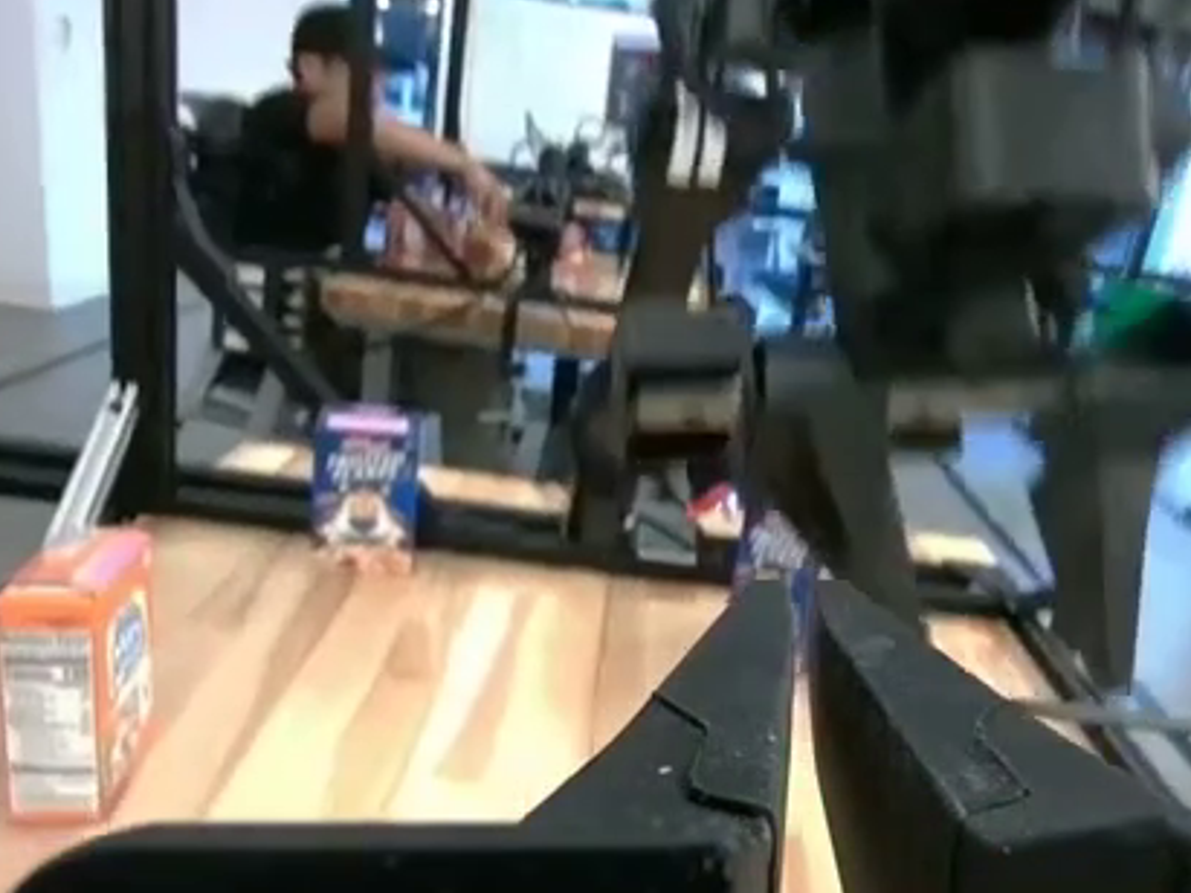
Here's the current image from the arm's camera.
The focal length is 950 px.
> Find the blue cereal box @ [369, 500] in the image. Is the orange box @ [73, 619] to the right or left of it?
left
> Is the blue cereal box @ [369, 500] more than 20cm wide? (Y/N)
N
